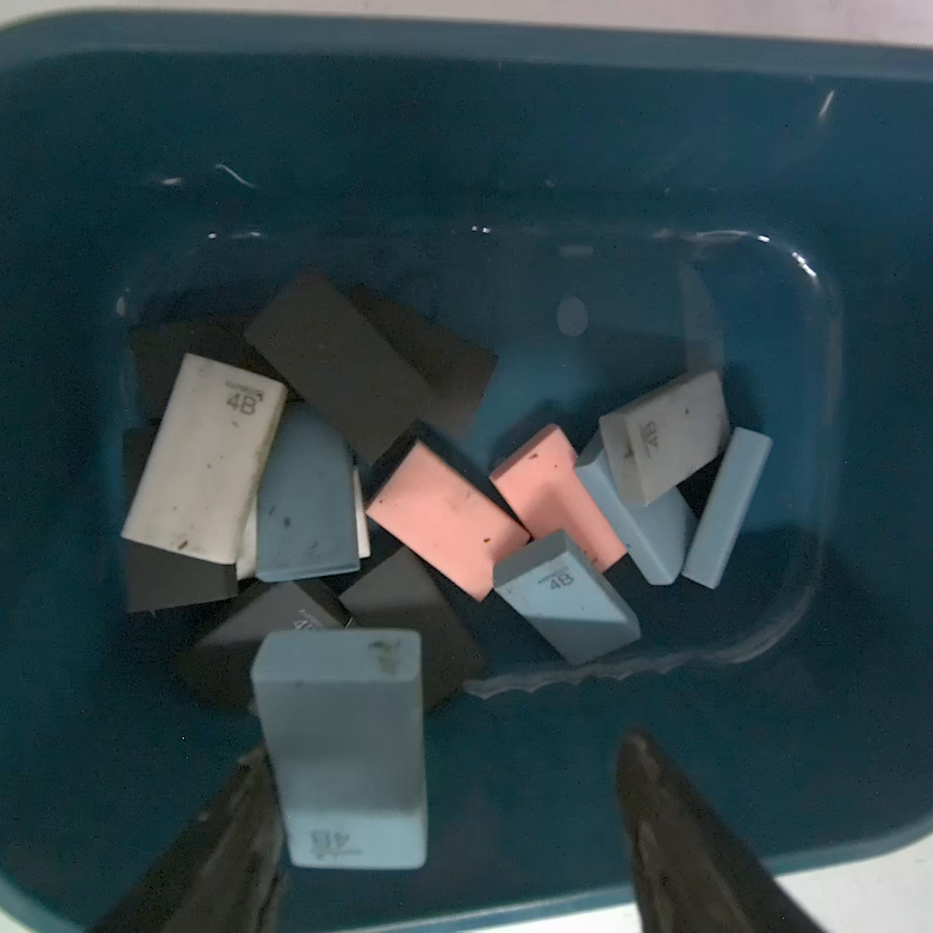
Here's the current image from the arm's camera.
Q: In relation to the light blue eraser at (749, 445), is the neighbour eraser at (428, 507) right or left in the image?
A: Left
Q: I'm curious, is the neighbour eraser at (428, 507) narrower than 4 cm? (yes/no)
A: Yes
